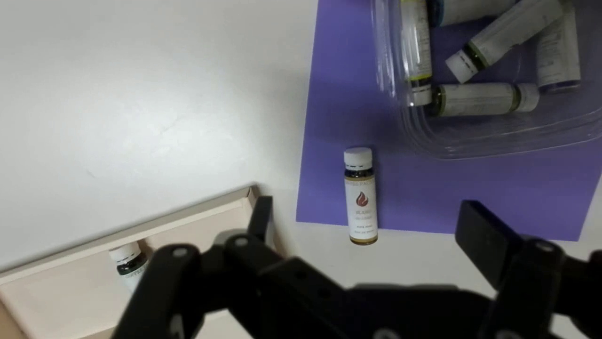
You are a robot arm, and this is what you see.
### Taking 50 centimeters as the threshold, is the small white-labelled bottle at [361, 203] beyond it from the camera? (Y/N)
N

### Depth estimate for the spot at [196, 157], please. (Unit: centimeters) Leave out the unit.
28.2

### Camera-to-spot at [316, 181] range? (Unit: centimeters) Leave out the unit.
29.1

